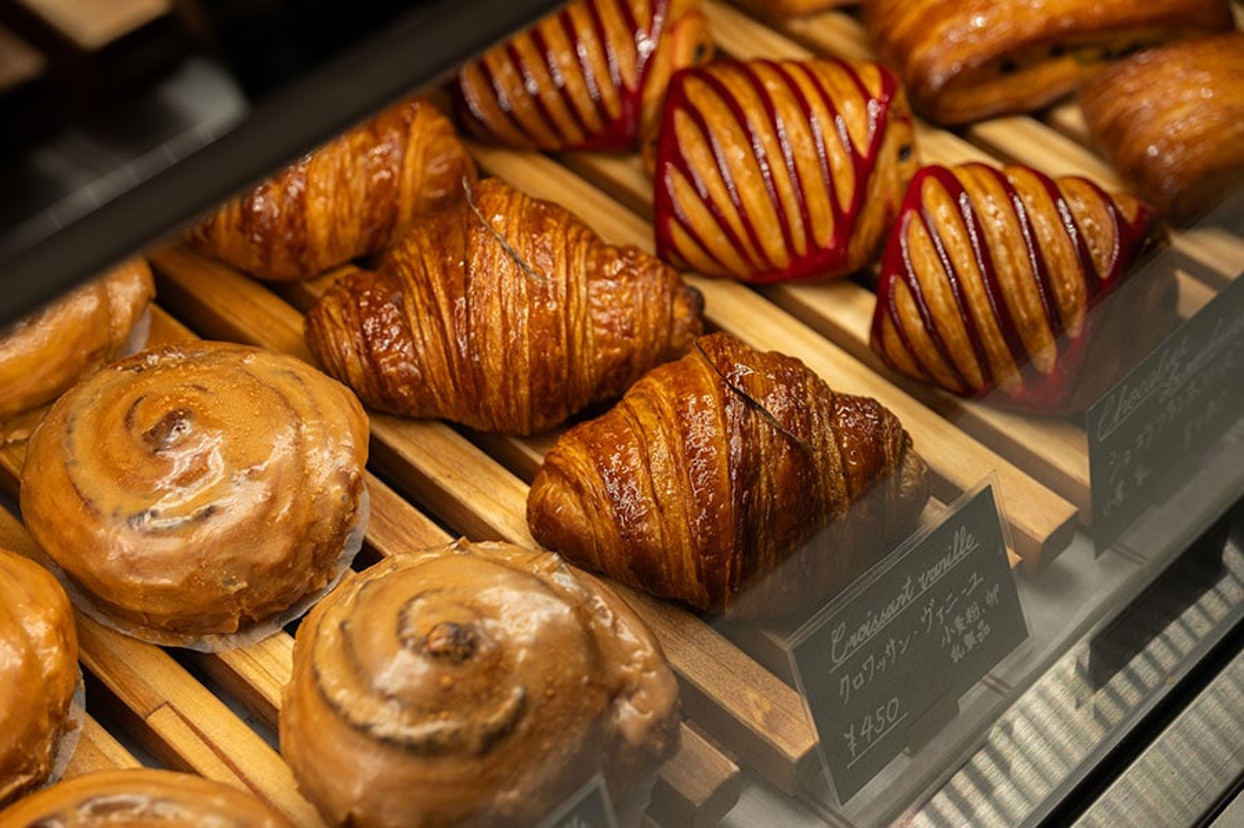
Q1. Does the red-glazed pastry seen at (1015, 285) lie beyond 200 centimetres of the camera? (yes/no)
A1. No

Q2. please estimate depth for the pastry crust seen at (502, 317)
Measure in centimeters.
A2. That's 80 centimetres.

Q3. The price tag seen at (907, 642) is how far from the camera (centimeters)?
A3. I'd estimate 68 centimetres.

Q4. Could you tell me how far apart the spiral glazed bun seen at (198, 491) and the croissant seen at (731, 483) really are (centimeters)?
A4. Somewhere around 17 centimetres.

Q5. How far back from the lens is the croissant seen at (731, 483) (centimeters)?
A5. Roughly 74 centimetres from the viewpoint.

Q6. Compare the depth of pixel (434, 46) and the spiral glazed bun seen at (198, 491); which is closer to the camera?
A6. Looks like pixel (434, 46).

Q7. Find the depth of pixel (1088, 604). Measure in centimeters.
A7. The camera is 76 centimetres from pixel (1088, 604).

Q8. which one closer to camera, pixel (572, 680) or pixel (783, 270)?
A8. It looks like pixel (572, 680) is nearer.

